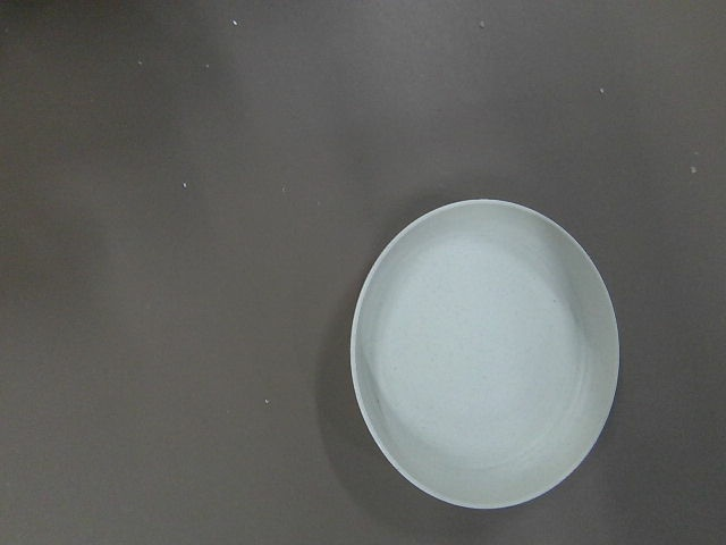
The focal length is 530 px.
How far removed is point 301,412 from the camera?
337 millimetres

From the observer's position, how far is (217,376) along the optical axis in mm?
323

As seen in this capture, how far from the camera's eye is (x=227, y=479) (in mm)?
320

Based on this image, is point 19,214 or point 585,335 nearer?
point 19,214

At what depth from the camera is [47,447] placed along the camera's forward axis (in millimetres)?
293

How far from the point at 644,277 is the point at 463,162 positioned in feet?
0.60

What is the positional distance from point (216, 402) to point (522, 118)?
0.986 feet

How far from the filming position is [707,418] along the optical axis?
0.44 meters

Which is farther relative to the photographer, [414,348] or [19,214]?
[414,348]

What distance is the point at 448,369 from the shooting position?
37.0 cm

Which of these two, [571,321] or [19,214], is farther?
[571,321]

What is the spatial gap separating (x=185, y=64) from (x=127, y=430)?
0.739ft

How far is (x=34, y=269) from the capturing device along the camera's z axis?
0.30 m

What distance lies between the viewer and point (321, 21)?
14.18 inches

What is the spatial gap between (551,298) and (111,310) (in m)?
0.30

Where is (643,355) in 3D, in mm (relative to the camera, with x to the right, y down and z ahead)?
(225, 64, 423)

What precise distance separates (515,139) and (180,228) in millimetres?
251

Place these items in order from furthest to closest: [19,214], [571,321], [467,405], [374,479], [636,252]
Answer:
[636,252] → [571,321] → [467,405] → [374,479] → [19,214]

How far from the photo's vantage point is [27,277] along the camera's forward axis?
0.971 ft

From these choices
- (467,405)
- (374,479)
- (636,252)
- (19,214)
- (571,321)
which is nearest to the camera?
(19,214)

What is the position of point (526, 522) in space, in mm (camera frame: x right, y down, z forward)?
(118, 178, 380)

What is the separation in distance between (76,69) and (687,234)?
472 millimetres

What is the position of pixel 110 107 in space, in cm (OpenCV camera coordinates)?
(-15.1, -10.1, 31.5)
